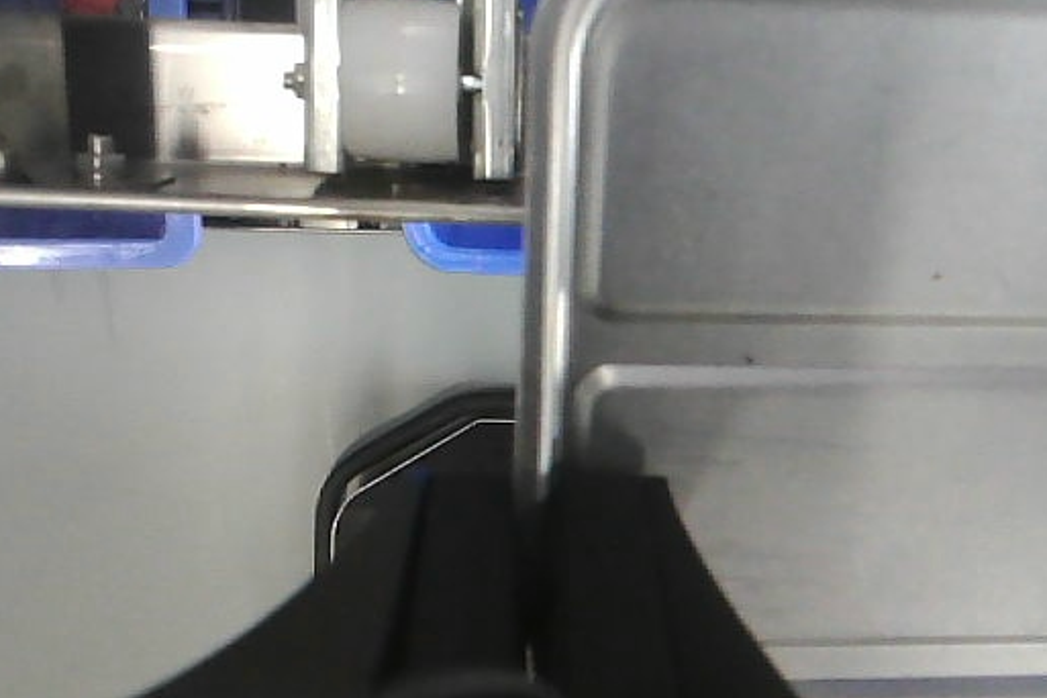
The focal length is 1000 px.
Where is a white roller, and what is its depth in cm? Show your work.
Location: (399, 76)
Edges: (339, 79), (457, 81)
Span in the image = sqrt((457 - 339)**2 + (81 - 79)**2) = 118 px
Physical span ~ 2.5 cm
Depth = focal length * physical span / span in the image = 1000 * 2.5 / 118 = 21.2 cm
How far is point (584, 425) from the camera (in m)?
0.12
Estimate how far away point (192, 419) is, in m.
0.87
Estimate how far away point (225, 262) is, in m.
0.94
